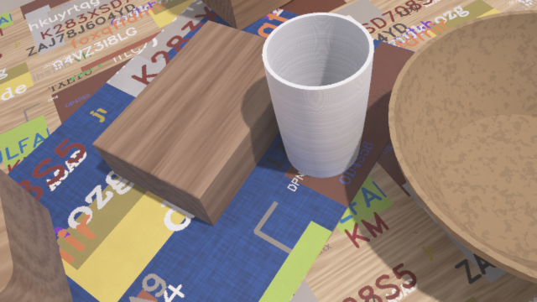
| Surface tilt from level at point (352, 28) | 89° |
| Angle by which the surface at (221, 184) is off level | 90° |
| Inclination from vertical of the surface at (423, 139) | 35° |
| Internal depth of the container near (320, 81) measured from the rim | 3.5 inches |
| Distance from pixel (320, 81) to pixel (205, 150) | 3.5 inches |
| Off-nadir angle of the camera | 36° |
